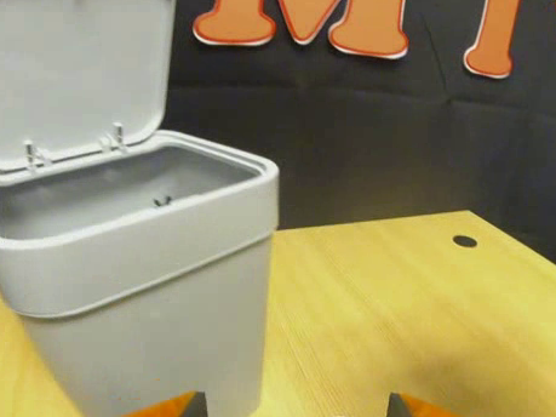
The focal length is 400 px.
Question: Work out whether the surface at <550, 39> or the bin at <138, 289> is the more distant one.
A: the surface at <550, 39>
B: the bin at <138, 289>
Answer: A

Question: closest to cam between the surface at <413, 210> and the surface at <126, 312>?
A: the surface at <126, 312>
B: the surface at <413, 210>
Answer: A

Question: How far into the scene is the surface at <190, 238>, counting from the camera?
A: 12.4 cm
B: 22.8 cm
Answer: B

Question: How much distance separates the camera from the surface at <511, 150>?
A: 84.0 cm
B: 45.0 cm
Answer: A

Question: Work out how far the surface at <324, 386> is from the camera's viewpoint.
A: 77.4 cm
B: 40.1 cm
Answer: B

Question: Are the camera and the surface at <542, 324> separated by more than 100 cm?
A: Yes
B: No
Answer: B

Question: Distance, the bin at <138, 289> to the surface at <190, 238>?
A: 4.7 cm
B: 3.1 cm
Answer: A

